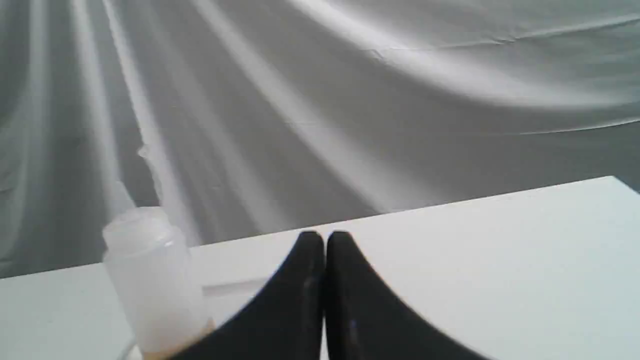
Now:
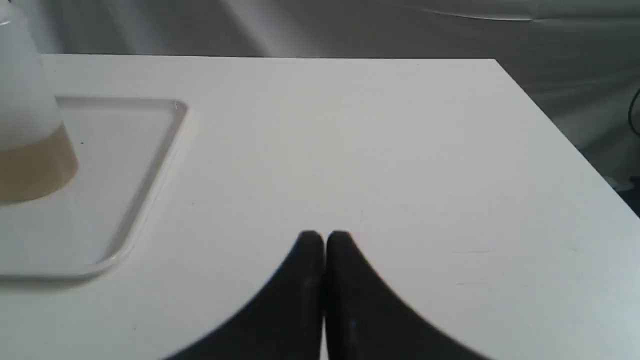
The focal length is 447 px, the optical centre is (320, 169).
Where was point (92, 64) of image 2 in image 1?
[228, 251]
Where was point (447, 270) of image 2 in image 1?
out of view
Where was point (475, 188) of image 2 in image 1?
[627, 329]
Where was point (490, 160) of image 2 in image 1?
[635, 292]
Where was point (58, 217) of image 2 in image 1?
out of view
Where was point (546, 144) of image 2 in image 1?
out of view
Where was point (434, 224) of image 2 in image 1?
out of view
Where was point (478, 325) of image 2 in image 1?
out of view
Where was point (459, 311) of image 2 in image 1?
out of view
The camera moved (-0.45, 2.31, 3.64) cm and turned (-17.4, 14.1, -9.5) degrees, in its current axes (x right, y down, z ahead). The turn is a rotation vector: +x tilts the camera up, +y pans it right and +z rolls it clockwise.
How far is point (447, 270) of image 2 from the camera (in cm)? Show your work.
Same point in image 1: out of view, so can't triangulate
Depth ≈ 34.2 cm
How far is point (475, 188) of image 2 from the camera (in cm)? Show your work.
Same point in image 1: (627, 329)
Lens distortion: small
Corrected for the turn = (627, 329) rotated by (17.4, -14.1, 9.5) degrees = (458, 209)
Disparity in y = 209 - 188 = 21 px
Pixels from centre = 209 - 169 = 40 px
Depth = (focal length × move down - pixels from centre × move ahead) / disparity = (447 × 2.31 - 40 × 3.64) / 21 = (1032.57 - 145.6) / 21 = 886.97 / 21 = 42.2 cm
